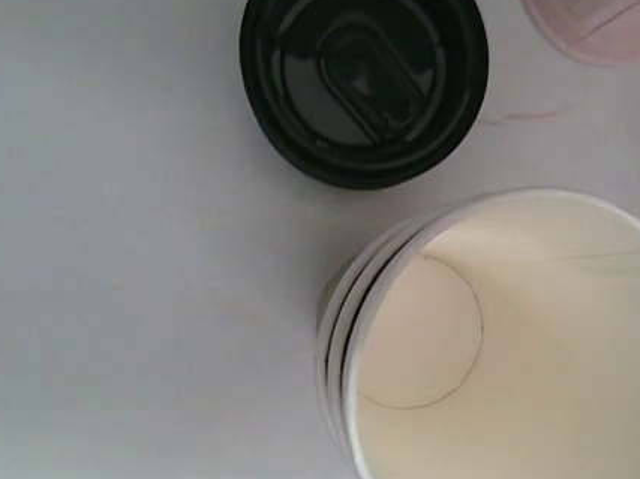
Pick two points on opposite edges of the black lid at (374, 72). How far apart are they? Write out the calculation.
Actual span: about 9.0 cm
Edges: (242, 72), (487, 72)
Span in the image = 487 - 242 = 245 px
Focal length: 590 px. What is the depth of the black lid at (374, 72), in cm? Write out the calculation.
Distance = focal length * actual span / span in the image = 590 * 9.0 / 245 = 21.7 cm
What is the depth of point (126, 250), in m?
0.238
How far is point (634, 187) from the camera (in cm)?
29.2
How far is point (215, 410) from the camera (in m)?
0.253
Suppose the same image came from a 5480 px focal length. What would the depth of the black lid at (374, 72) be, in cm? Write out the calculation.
Distance = focal length * actual span / span in the image = 5480 * 9.0 / 245 = 201.3 cm
